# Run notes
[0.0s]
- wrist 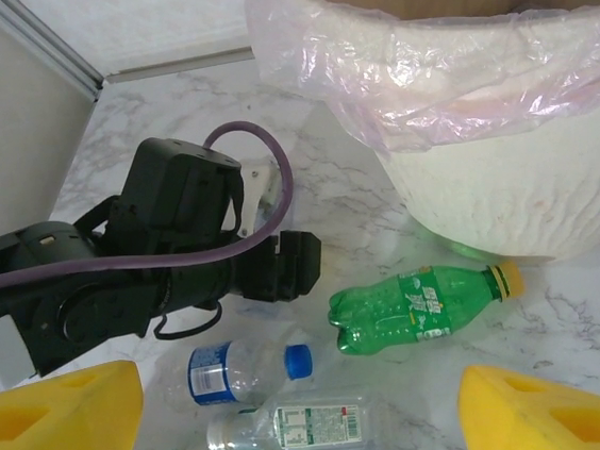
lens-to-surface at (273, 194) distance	400 millimeters
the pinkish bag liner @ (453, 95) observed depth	147 millimeters
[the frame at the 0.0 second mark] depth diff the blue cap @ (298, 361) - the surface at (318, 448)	56 millimeters
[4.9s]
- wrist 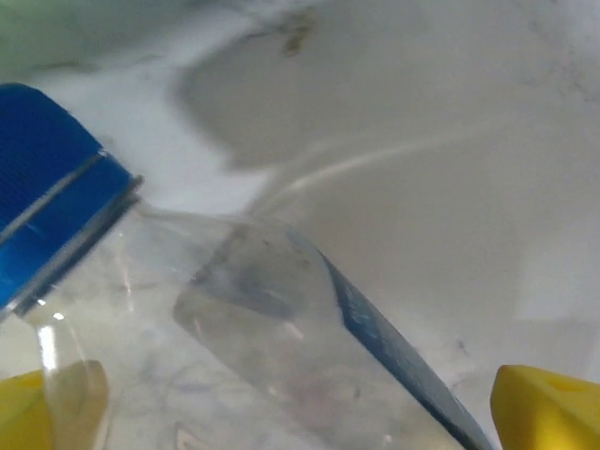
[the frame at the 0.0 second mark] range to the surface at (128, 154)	653 millimeters
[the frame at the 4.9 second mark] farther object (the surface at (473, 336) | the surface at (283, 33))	The surface at (473, 336)
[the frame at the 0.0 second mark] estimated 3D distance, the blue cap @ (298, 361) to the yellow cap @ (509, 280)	195 millimeters
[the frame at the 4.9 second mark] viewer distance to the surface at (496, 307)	127 millimeters
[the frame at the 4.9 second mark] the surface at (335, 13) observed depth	90 millimeters
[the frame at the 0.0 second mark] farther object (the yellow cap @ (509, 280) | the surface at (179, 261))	The yellow cap @ (509, 280)
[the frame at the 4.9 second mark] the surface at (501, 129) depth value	108 millimeters
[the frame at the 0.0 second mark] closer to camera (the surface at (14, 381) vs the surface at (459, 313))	The surface at (14, 381)
